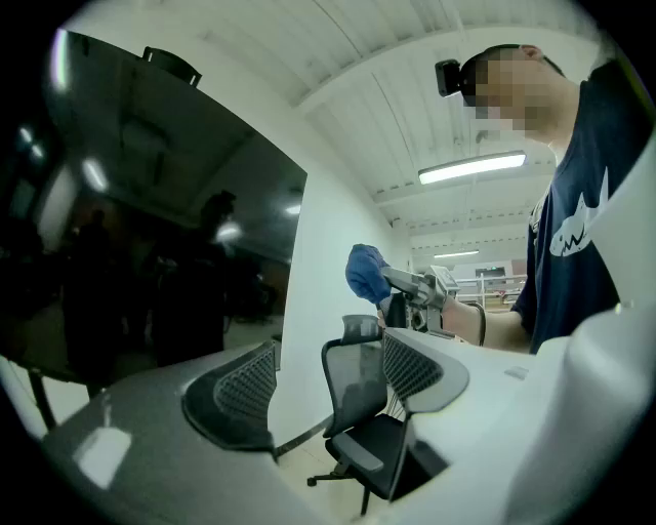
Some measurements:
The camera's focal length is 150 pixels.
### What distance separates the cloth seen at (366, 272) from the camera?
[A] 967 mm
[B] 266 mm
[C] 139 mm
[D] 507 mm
B

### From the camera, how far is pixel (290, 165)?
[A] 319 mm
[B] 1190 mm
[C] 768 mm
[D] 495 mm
D

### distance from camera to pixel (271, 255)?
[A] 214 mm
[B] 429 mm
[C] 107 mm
B

